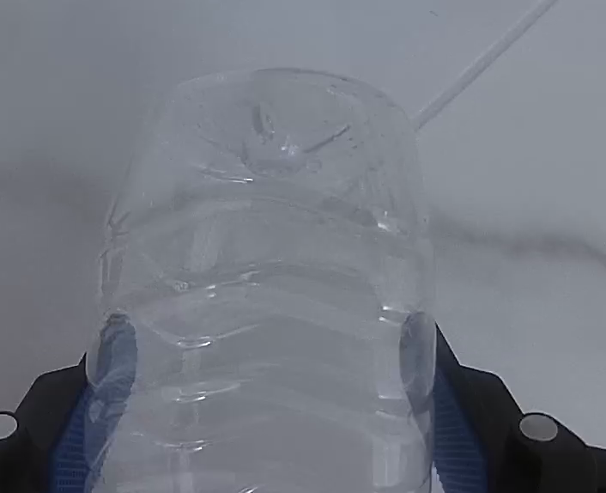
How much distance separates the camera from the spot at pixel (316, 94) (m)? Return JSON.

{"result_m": 0.15}

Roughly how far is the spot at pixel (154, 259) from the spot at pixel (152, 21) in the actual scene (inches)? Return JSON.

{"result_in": 10}

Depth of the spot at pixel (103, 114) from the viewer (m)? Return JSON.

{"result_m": 0.31}

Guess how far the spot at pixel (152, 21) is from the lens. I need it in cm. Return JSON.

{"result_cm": 33}

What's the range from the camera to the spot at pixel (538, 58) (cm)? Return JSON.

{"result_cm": 26}

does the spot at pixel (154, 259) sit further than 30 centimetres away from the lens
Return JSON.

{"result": false}

